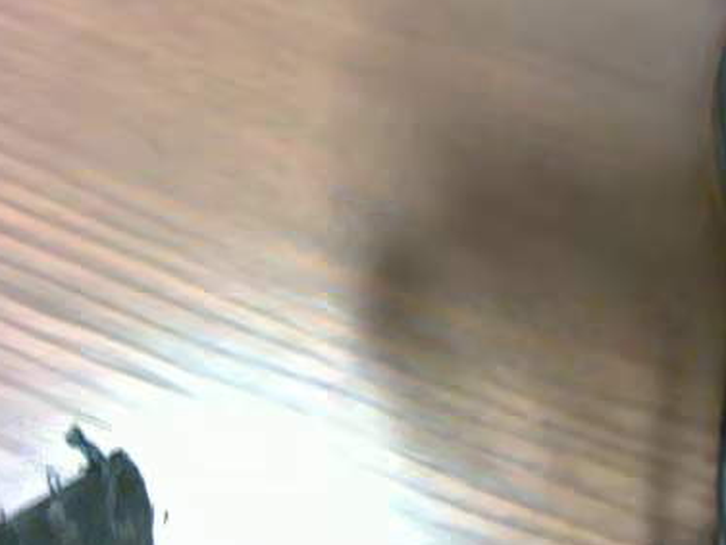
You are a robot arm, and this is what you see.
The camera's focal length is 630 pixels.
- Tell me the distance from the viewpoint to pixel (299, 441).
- Approximately 0.157 metres.
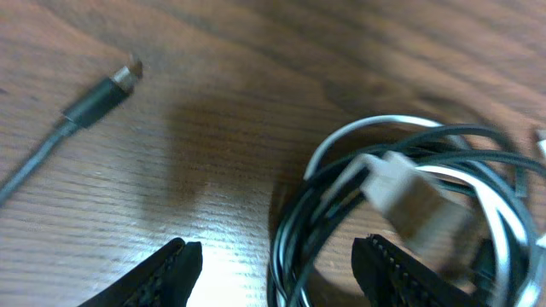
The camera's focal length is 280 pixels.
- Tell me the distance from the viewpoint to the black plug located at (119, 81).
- Approximately 0.106 metres.
